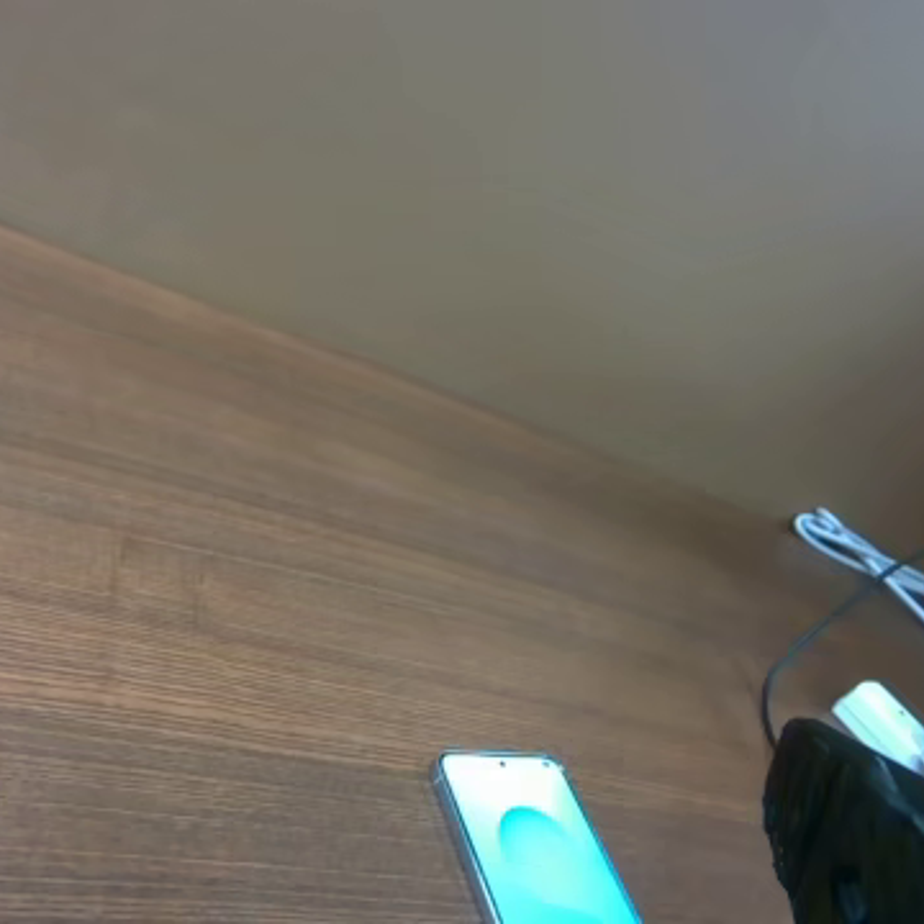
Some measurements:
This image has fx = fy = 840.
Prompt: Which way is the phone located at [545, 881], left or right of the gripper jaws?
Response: right

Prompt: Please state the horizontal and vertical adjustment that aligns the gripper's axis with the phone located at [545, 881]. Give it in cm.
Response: right: 6.5cm / down: 21.4cm

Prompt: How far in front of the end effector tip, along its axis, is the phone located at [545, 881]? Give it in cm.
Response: 14.7cm

